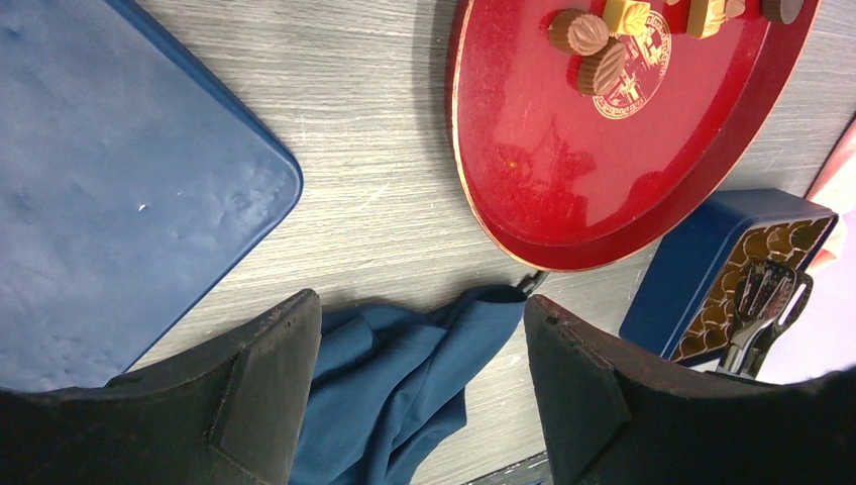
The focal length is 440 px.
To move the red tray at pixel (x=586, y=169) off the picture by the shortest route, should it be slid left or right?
Right

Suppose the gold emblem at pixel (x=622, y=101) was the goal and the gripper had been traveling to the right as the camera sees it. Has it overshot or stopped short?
Stopped short

